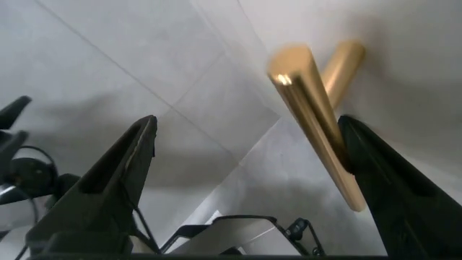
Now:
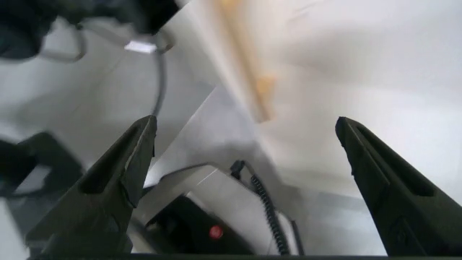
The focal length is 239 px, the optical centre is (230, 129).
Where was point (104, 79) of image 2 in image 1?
[169, 110]
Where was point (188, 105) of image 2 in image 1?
[252, 132]
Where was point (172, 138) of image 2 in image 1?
[233, 164]
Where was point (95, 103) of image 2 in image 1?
[160, 133]
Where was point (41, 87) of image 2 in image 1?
[113, 120]
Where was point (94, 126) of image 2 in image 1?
[158, 153]
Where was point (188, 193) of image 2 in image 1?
[239, 246]
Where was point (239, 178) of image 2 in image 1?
[299, 240]
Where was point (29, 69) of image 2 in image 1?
[104, 106]
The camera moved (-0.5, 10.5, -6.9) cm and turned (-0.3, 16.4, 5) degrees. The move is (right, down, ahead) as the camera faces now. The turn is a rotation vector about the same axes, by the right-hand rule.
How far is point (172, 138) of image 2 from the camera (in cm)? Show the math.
Match in image 1: (233, 164)
Lens distortion: small
With the camera's turn undone = (233, 164) rotated by (0.3, -16.4, -5) degrees = (166, 167)
Disparity in y = 167 - 138 = 29 px
Pixels from centre = 167 - 129 = 38 px
Depth = (focal length * move down - pixels from centre * move ahead) / disparity = (239 * 10.5 - 38 * (-6.9)) / 29 = (2509.5 - (-262.2)) / 29 = 2771.7 / 29 = 95.6 cm
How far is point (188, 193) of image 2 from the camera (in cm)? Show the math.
Match in image 1: (239, 246)
Lens distortion: small
With the camera's turn undone = (239, 246) rotated by (0.3, -16.4, -5) degrees = (180, 249)
Disparity in y = 249 - 193 = 56 px
Pixels from centre = 249 - 129 = 120 px
Depth = (focal length * move down - pixels from centre * move ahead) / disparity = (239 * 10.5 - 120 * (-6.9)) / 56 = (2509.5 - (-828)) / 56 = 3337.5 / 56 = 59.6 cm
